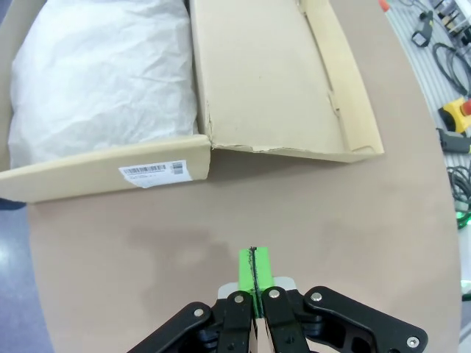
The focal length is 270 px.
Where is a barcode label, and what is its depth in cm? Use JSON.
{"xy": [153, 172], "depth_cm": 19.8}
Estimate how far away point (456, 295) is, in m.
0.316
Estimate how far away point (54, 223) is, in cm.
24.5
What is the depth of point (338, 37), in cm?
30.7
